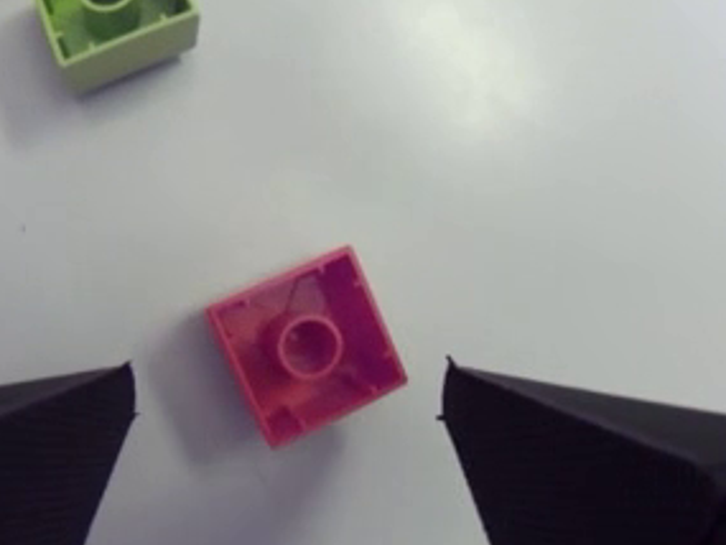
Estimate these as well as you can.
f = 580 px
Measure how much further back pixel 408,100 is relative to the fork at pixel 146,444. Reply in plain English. I can't see the fork here.
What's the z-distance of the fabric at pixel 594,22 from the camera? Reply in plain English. I can't find the fabric in this picture.
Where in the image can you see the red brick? 306,342
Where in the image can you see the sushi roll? I can't spot any sushi roll.
